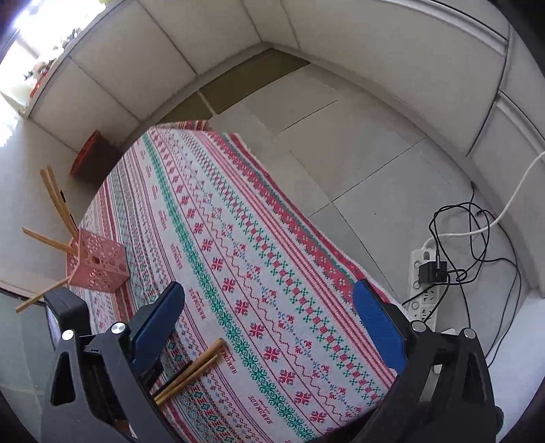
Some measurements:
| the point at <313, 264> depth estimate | 19.5 cm |
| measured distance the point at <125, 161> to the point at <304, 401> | 56.0 cm |
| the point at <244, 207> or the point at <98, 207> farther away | the point at <98, 207> |
